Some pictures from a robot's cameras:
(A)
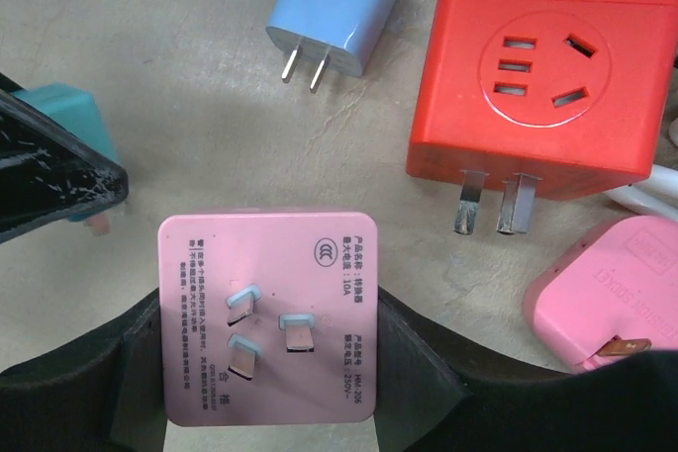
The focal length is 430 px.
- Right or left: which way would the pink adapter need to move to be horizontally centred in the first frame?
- Left.
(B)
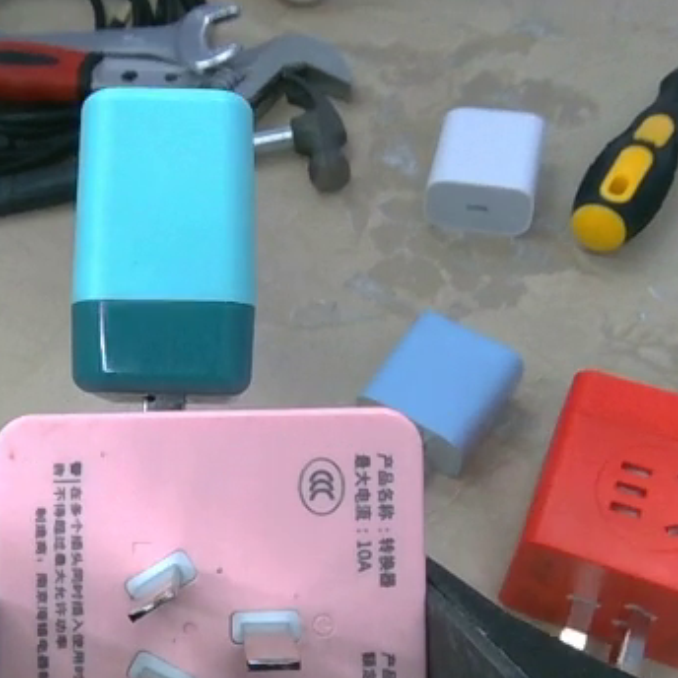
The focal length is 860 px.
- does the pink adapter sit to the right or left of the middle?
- Left.
